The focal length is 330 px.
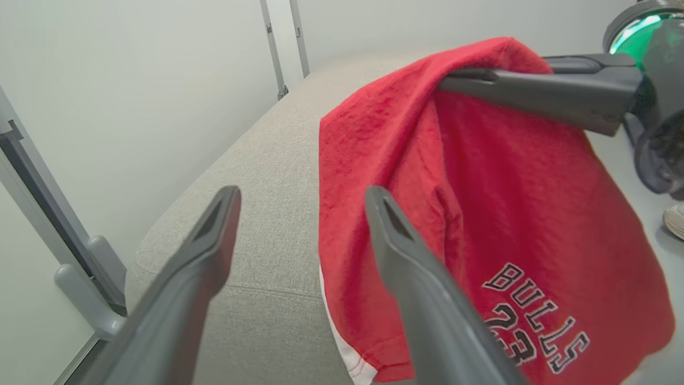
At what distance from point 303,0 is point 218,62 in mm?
475

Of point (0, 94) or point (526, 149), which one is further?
point (0, 94)

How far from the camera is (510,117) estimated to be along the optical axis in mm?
164

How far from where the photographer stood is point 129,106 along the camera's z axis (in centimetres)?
67.3

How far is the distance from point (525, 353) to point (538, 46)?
4.064 ft

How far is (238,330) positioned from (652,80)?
0.361 meters

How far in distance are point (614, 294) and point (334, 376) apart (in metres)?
0.242

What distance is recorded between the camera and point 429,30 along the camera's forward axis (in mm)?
1164

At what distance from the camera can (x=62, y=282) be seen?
0.540 meters

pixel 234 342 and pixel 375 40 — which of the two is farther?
pixel 375 40

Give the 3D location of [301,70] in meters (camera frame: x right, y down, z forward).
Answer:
(-0.180, -0.548, 1.402)

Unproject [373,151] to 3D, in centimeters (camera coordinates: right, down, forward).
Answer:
(1.8, -2.3, 18.3)

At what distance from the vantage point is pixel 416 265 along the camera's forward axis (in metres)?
0.075

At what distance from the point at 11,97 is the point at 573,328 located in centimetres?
74.3

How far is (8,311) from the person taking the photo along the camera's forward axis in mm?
459

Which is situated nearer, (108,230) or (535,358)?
(535,358)

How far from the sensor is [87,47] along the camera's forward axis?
0.570m

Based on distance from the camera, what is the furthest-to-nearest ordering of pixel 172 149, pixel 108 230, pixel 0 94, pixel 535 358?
pixel 172 149, pixel 108 230, pixel 0 94, pixel 535 358

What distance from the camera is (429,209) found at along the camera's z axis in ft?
0.536

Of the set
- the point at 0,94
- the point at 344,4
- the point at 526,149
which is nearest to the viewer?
the point at 526,149

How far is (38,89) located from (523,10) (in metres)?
1.334

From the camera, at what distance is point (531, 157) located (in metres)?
0.164

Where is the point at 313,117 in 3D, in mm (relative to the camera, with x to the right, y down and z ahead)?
(-52, -142, 597)
